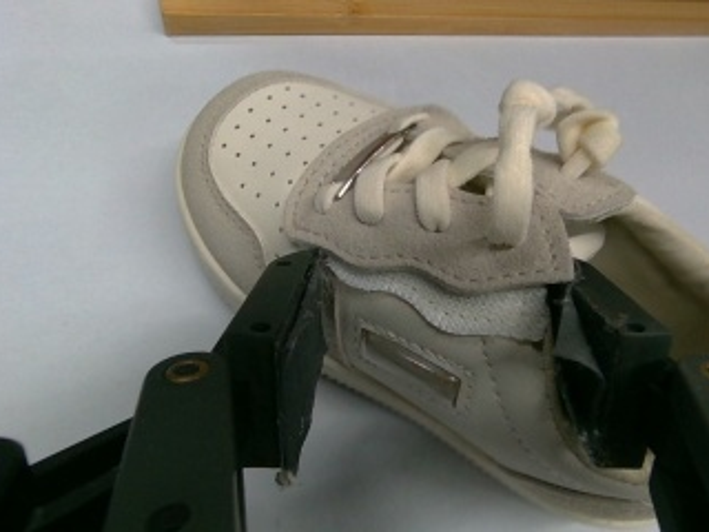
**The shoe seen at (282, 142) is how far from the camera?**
0.145 m

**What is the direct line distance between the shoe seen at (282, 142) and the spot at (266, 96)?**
0.023 m

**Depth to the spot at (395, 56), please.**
0.218 m

